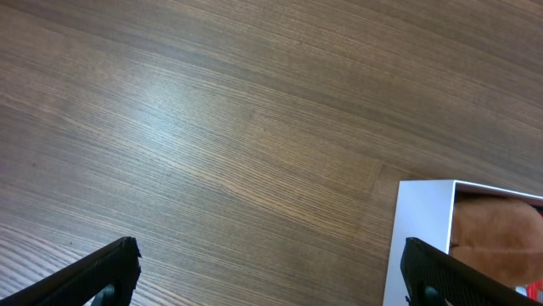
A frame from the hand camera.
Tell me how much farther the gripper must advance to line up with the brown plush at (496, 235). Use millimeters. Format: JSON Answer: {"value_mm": 118}
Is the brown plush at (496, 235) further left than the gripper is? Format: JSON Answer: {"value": false}
